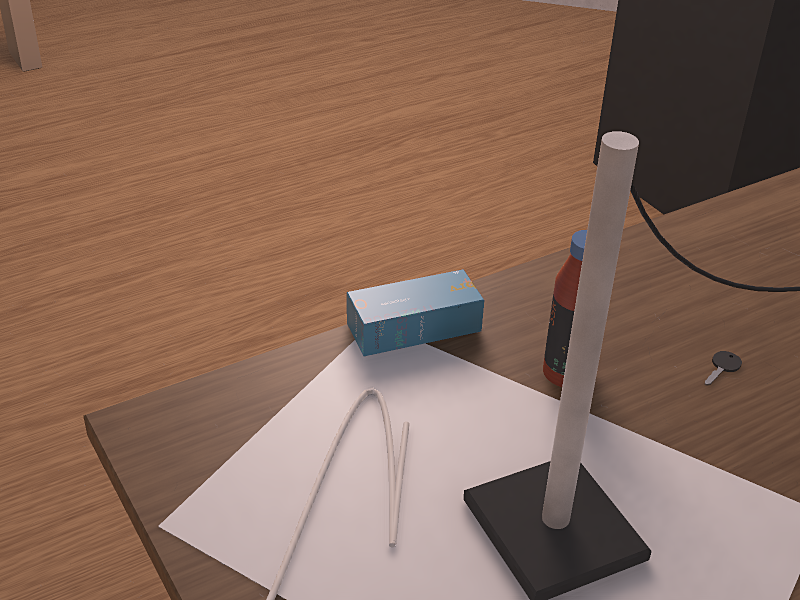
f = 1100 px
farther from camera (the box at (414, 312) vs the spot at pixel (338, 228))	The spot at pixel (338, 228)
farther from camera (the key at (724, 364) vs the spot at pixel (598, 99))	The spot at pixel (598, 99)
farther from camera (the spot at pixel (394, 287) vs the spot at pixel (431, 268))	The spot at pixel (431, 268)
